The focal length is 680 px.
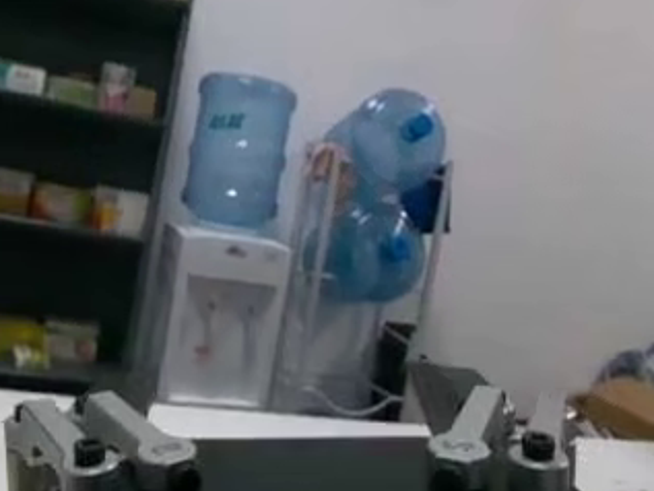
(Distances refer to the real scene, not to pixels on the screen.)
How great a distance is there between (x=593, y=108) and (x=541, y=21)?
37.1cm

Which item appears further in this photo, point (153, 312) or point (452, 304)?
point (452, 304)

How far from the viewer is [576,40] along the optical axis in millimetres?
2397

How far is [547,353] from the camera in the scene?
2.587m

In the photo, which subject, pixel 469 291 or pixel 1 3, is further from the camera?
pixel 469 291

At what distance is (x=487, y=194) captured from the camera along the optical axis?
2.387m

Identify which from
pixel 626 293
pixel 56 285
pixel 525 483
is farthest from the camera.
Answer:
pixel 626 293

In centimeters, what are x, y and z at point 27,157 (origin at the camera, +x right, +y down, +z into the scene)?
(-86.3, -25.2, 186.7)

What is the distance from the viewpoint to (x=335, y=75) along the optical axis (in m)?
2.120

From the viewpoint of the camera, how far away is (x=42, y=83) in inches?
68.03

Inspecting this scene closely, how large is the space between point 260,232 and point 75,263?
22.14 inches

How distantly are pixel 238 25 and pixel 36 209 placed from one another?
0.797 meters

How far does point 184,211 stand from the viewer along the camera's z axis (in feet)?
6.453

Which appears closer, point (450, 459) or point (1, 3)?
point (450, 459)

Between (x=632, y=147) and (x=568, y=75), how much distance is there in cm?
38.9

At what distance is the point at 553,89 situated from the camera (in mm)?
2404

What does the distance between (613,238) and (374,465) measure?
8.672ft

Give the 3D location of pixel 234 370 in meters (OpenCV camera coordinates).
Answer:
(-0.248, 0.327, 1.789)

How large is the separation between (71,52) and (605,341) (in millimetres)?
2148

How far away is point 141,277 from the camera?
1.840m

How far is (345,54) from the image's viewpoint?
211.8 centimetres

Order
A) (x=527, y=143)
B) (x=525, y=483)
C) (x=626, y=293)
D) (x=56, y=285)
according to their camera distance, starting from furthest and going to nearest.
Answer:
(x=626, y=293) > (x=527, y=143) > (x=56, y=285) > (x=525, y=483)

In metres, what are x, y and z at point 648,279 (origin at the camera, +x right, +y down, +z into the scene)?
(1.211, 0.125, 2.698)
